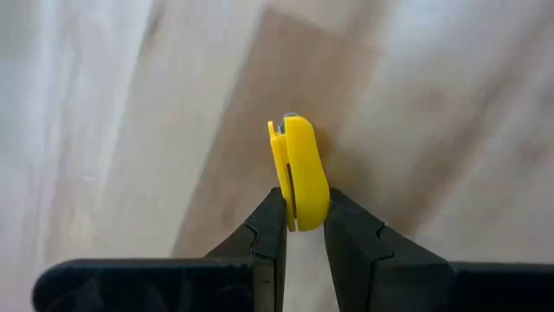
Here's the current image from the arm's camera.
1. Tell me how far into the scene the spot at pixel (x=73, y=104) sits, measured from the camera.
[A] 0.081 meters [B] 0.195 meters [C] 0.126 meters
[C]
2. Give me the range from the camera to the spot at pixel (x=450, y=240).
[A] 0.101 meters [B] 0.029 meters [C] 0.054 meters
[A]
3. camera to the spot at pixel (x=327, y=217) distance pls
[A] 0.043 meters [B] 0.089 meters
[B]
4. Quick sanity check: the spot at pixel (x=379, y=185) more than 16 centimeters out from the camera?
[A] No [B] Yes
[A]
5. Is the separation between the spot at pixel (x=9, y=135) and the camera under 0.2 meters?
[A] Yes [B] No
[A]
